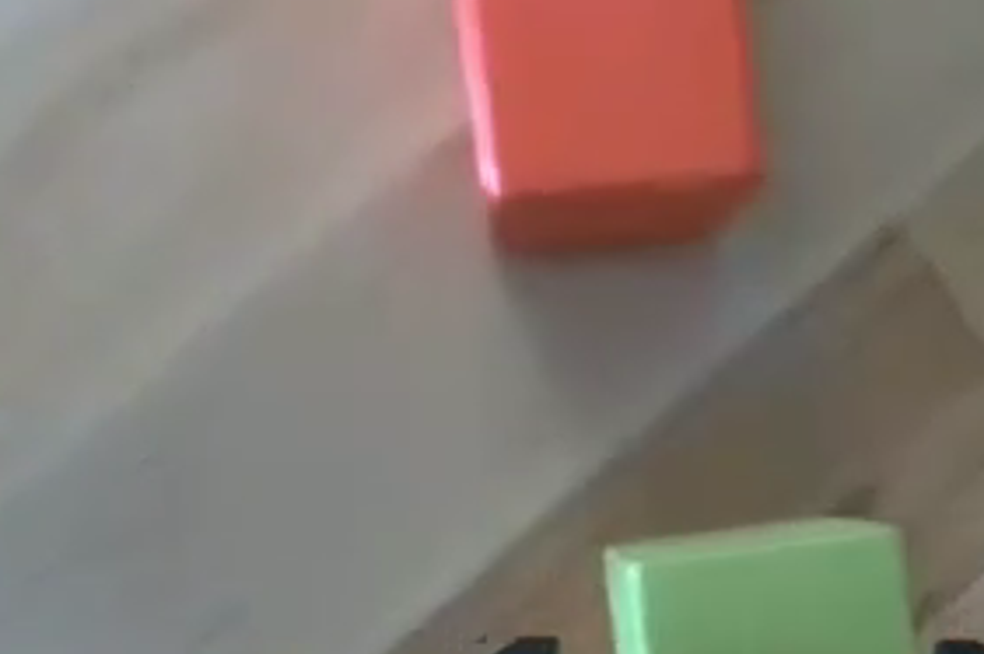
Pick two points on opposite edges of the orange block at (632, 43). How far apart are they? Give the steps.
True size ≈ 2.8 cm
Opposite edges: (462, 63), (748, 31)
Size in pixels = √((748 - 462)² + (63 - 31)²) = 288 px
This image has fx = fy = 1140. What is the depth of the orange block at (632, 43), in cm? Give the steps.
Distance = focal length · true size / size in pixels = 1140 · 2.8 / 288 = 11.1 cm
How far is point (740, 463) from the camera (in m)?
0.144
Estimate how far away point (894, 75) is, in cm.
14.6
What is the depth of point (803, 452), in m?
0.145
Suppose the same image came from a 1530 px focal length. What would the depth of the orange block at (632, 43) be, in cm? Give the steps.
Distance = focal length · true size / size in pixels = 1530 · 2.8 / 288 = 14.9 cm
